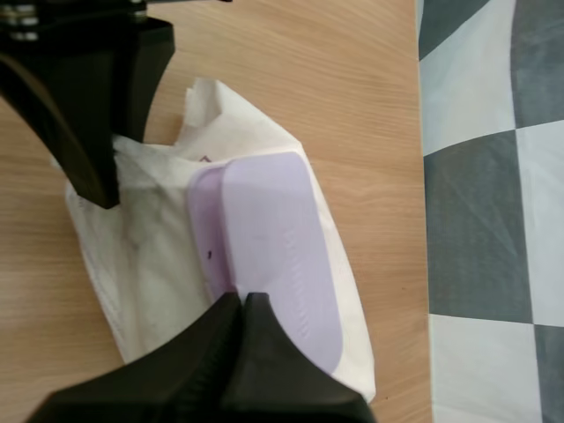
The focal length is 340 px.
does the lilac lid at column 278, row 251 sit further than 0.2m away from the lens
No
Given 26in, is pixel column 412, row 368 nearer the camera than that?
Yes
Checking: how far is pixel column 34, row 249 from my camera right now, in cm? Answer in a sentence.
Pixel column 34, row 249 sits 16.3cm from the camera.
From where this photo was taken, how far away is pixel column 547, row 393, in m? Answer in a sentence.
Seen from the camera, pixel column 547, row 393 lies at a depth of 0.251m.
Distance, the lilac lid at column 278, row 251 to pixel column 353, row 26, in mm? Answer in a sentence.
The Euclidean distance from the lilac lid at column 278, row 251 to pixel column 353, row 26 measures 258mm.
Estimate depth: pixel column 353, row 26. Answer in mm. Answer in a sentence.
The distance from the camera to pixel column 353, row 26 is 299mm.
